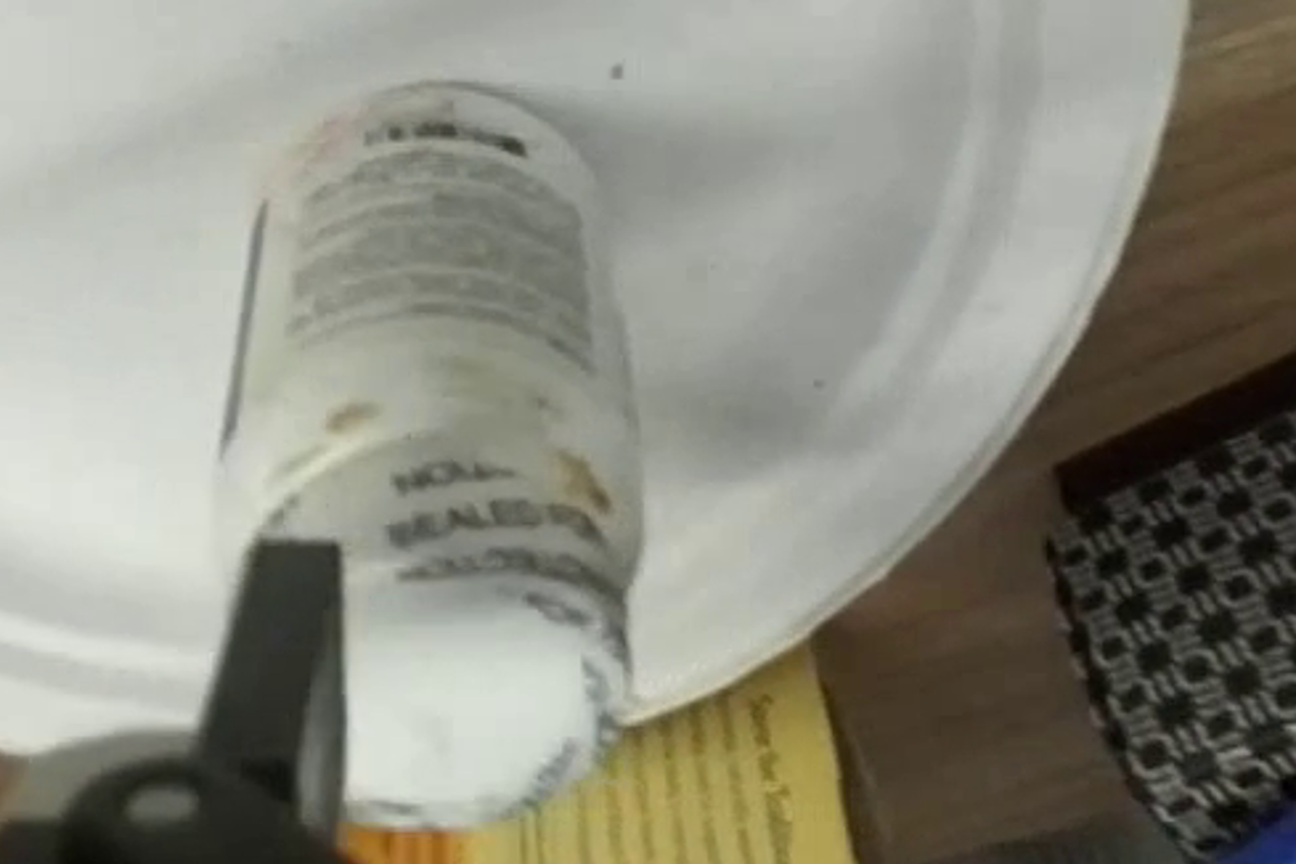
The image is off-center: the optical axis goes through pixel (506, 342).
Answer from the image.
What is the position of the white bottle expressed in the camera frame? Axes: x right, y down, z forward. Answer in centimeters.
(-0.6, 0.9, 18.8)
